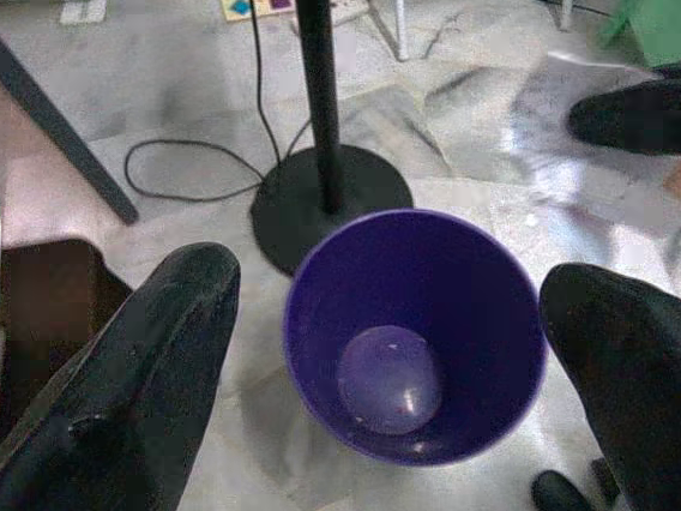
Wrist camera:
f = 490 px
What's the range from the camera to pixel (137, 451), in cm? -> 6.3 centimeters
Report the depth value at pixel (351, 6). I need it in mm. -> 1111 millimeters
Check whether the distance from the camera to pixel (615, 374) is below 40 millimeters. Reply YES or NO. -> NO
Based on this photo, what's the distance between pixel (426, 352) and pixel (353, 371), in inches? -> 4.8 inches
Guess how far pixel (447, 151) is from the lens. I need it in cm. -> 95.8 centimeters
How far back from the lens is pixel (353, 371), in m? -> 0.774 meters
